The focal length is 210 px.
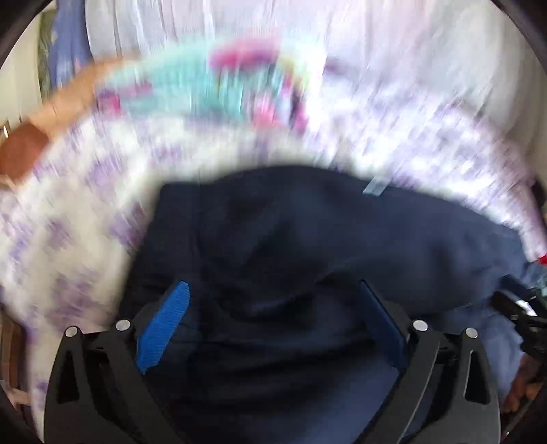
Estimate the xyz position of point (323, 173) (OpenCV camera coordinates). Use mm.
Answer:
(47, -47, 186)

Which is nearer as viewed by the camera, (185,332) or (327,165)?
(185,332)

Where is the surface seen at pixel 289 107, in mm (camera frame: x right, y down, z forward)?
(25, -163, 259)

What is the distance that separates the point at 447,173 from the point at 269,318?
0.410 m

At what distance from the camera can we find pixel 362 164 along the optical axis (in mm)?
246

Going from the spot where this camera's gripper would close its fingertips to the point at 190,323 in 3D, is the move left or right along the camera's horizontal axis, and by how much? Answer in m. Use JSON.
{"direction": "left", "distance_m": 0.047}

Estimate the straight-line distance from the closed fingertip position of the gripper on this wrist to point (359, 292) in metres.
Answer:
0.055

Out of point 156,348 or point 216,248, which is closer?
point 156,348

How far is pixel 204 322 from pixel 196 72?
32.1 centimetres

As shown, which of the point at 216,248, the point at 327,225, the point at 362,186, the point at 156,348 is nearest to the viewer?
the point at 156,348

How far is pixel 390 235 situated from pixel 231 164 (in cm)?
16.4

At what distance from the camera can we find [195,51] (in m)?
0.219

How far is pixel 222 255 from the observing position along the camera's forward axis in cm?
13.2

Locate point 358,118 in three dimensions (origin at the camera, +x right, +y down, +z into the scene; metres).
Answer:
(0.168, -0.205, 0.347)

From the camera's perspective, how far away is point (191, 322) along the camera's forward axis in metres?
0.106

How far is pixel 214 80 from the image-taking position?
24.5 centimetres

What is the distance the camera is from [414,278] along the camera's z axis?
0.137m

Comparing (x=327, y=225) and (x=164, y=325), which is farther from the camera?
(x=327, y=225)

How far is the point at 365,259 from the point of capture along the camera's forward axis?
5.69 inches

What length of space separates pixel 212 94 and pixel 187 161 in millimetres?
138

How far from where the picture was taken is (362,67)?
474mm

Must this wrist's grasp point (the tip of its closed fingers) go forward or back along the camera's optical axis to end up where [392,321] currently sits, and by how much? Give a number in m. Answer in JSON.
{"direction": "back", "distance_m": 0.061}

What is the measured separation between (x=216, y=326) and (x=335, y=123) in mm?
325

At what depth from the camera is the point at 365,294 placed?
0.095 metres

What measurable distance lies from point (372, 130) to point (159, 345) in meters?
0.410

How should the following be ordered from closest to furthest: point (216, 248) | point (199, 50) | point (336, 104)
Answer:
1. point (216, 248)
2. point (199, 50)
3. point (336, 104)

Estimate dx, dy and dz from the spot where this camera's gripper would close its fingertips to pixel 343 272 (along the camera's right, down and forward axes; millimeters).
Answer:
(50, -1, 6)
